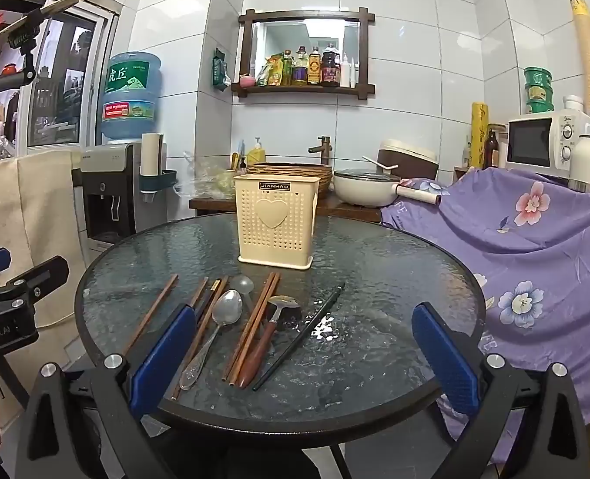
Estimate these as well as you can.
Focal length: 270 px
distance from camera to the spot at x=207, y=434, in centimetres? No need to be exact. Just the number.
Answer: 17
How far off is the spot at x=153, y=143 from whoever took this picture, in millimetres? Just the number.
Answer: 885
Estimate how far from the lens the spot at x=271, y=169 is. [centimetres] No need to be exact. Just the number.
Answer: 103
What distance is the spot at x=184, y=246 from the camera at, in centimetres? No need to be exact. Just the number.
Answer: 56
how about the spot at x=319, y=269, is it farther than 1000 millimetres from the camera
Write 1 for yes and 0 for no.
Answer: 0
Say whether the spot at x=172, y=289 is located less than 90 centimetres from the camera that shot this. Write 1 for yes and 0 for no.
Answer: 1
